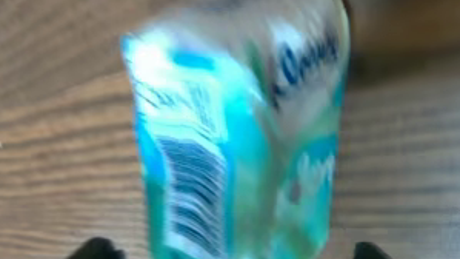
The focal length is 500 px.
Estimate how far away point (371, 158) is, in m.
0.129
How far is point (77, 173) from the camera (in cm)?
18.5
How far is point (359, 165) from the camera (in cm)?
13.2
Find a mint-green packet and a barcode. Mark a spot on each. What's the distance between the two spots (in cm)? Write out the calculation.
Mint-green packet: at (236, 62), depth: about 7.6 cm
Barcode: at (194, 162), depth: about 8.2 cm
Offset across the image: about 1.7 cm
Depth offset = 8.2 - 7.6 = 0.6 cm
Straight-line distance = sqrt(offset across the image^2 + depth offset^2) = sqrt(1.7^2 + 0.6^2) = 1.8 cm
